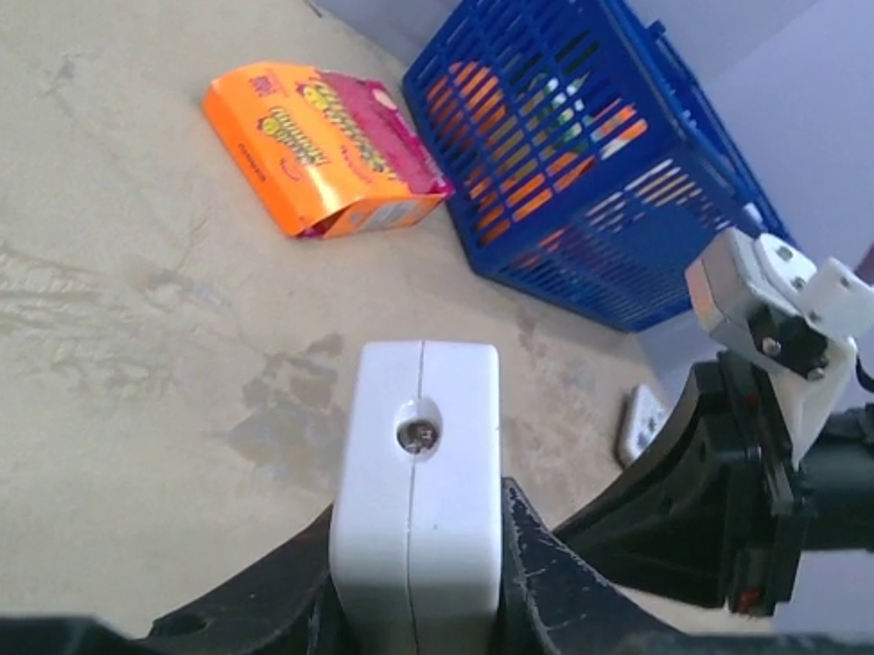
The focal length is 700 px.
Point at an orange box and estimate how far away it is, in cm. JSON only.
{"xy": [320, 140], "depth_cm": 42.1}
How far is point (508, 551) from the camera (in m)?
0.100
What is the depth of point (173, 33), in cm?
43.0
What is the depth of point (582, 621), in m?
0.075
